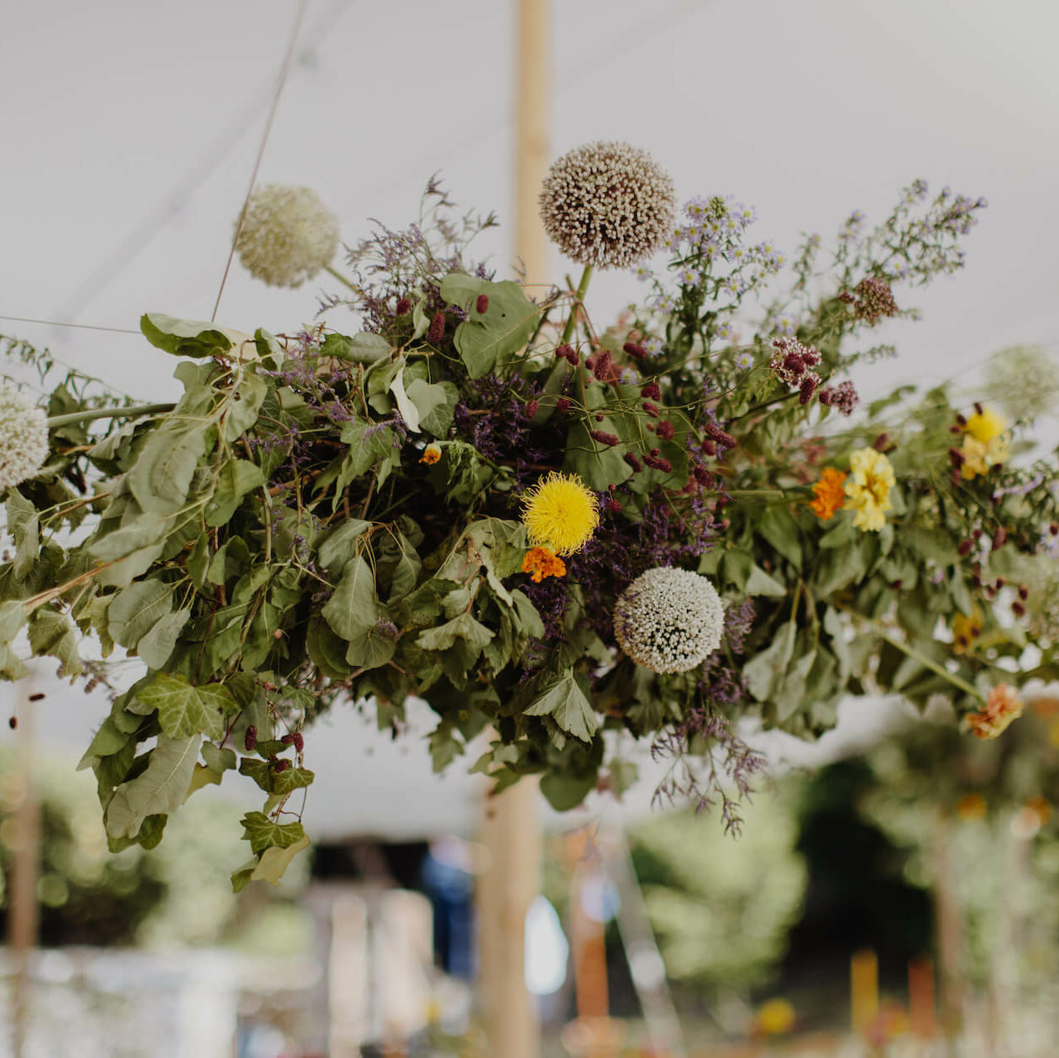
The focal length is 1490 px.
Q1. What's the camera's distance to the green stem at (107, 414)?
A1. 0.936 m.

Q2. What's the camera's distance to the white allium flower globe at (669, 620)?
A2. 0.940 m.

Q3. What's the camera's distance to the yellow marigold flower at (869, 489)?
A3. 1.033 m.

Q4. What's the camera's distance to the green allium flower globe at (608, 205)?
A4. 0.929 m.

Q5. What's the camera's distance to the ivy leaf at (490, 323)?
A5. 0.909 m.

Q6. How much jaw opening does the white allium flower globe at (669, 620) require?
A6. 0.070 m.

